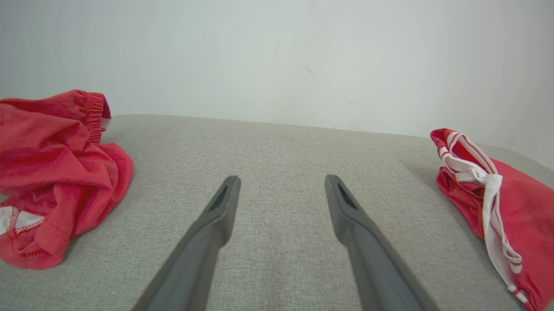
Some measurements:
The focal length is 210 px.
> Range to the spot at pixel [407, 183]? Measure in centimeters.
It's 28.7 centimeters away.
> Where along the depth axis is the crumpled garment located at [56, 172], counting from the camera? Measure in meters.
0.178 meters, roughly.
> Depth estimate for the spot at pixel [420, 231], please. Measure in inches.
Depth: 8.7 inches.
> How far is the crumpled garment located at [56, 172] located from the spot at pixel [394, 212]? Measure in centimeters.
Roughly 33.6 centimeters.
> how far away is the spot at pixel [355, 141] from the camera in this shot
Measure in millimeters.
391 millimeters.
